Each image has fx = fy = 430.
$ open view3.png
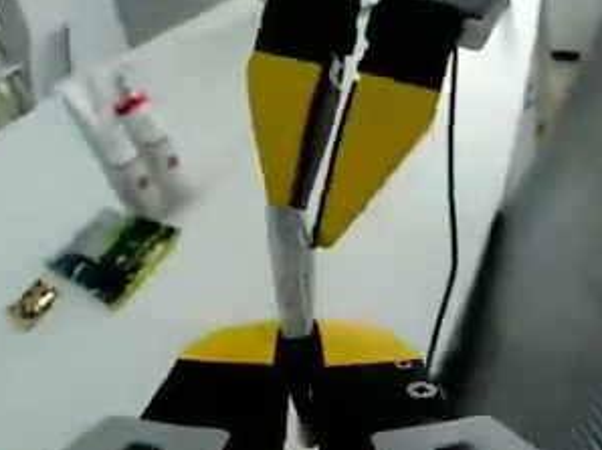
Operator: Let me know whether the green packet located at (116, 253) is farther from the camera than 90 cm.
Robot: no
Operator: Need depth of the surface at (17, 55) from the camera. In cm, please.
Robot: 243.7
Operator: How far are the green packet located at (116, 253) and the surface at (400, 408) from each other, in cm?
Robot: 42.6
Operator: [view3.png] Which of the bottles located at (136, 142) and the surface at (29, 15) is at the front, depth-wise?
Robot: bottles located at (136, 142)
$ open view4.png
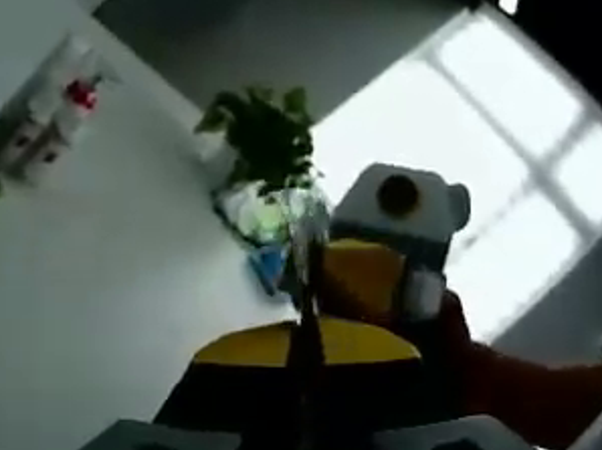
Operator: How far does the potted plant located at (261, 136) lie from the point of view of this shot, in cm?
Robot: 121.7
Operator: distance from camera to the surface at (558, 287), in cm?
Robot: 224.6
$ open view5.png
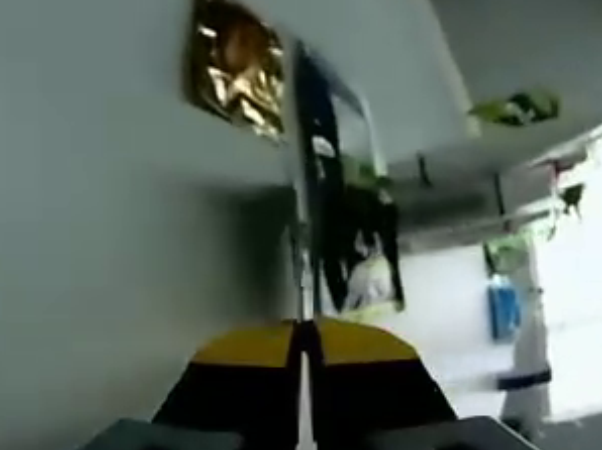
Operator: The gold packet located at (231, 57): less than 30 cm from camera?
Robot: yes
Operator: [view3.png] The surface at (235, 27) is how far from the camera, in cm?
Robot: 110.9
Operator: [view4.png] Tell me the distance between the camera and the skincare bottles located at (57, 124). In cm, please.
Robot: 41.6
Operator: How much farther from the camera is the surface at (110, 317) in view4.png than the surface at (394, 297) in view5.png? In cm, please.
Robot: 18.5
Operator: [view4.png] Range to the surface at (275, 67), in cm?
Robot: 285.4
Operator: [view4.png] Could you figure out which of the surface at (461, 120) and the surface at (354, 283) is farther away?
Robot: surface at (461, 120)
